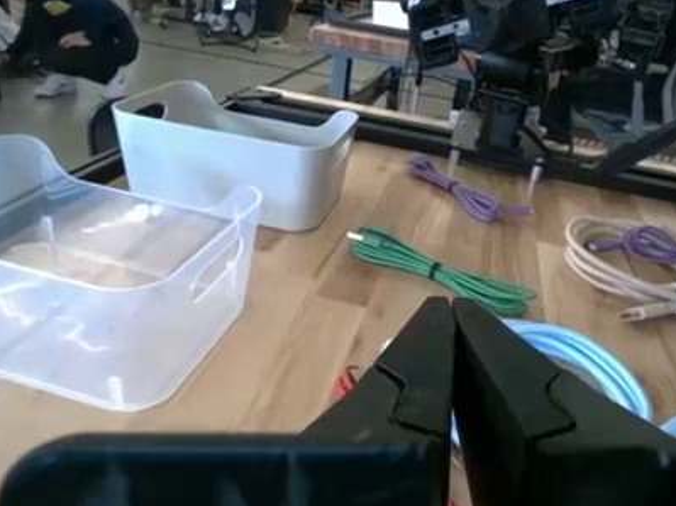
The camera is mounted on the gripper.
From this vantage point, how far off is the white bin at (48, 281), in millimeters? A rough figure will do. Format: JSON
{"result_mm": 241}
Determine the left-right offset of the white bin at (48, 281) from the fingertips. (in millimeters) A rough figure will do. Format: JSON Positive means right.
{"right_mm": -168}
